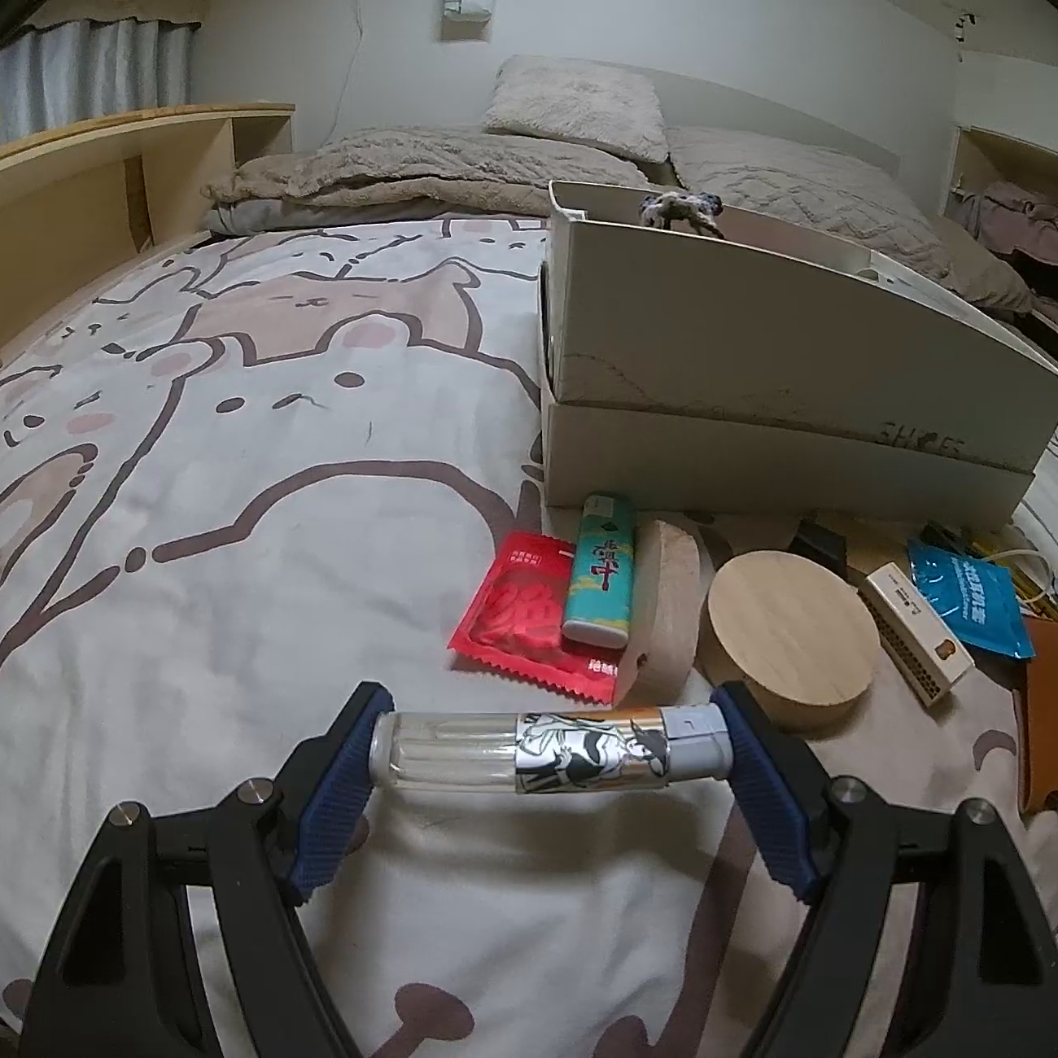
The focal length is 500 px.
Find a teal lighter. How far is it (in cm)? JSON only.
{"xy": [599, 601], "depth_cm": 15.9}
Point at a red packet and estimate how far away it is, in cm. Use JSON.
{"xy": [509, 630], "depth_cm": 15.8}
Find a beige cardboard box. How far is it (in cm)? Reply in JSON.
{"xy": [780, 325], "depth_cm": 15.4}
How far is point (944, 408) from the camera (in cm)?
17.3
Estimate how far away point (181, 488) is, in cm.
19.5
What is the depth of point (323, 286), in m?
0.437
